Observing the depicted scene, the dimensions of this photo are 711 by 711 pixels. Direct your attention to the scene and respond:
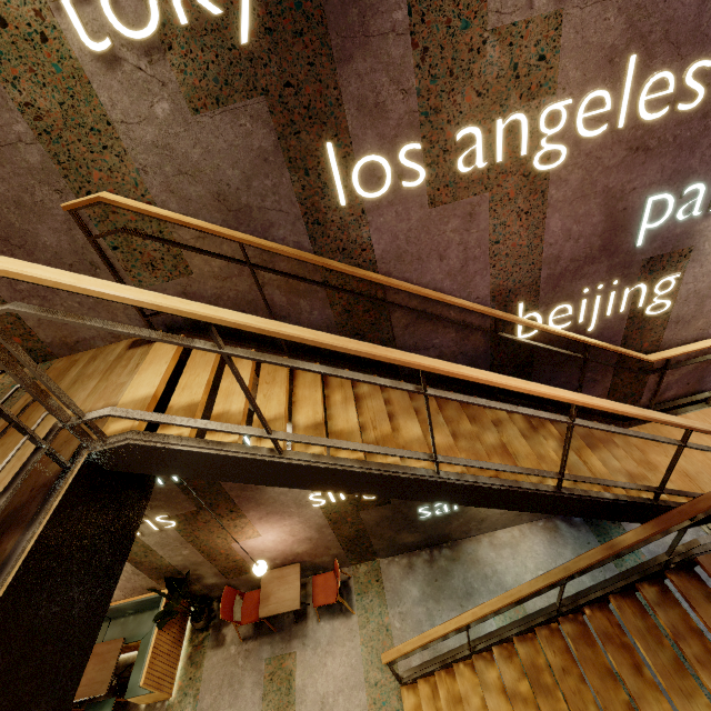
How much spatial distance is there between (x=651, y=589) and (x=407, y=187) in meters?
4.50

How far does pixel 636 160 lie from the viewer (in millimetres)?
2875

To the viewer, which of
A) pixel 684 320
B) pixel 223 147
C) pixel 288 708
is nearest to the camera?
pixel 223 147

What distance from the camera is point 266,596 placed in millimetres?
5434

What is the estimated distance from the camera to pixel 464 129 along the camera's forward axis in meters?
2.58

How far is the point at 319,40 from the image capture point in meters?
2.22

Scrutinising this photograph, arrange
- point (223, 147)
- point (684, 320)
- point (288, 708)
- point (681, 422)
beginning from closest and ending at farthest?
point (223, 147) → point (681, 422) → point (684, 320) → point (288, 708)

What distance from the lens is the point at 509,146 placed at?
106 inches

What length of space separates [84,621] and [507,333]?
12.7 feet

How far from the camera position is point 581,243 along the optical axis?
10.6 ft

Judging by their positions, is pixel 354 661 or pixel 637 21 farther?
pixel 354 661

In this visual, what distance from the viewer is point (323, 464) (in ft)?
7.92

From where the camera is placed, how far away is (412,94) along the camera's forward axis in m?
2.44

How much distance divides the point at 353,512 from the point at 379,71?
202 inches

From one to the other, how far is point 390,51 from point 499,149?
1028mm

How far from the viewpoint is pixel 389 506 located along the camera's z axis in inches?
208

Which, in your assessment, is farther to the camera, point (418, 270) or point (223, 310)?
point (418, 270)

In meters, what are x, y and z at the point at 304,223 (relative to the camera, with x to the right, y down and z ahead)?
(-0.40, -1.05, 2.83)

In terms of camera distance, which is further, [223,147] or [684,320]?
[684,320]

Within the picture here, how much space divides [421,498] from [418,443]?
0.43 meters

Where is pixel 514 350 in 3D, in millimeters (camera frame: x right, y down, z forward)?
(1733, -54, 3865)

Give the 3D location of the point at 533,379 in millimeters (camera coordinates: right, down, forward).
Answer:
(2083, 279, 4152)

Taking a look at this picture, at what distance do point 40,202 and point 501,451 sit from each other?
13.7ft
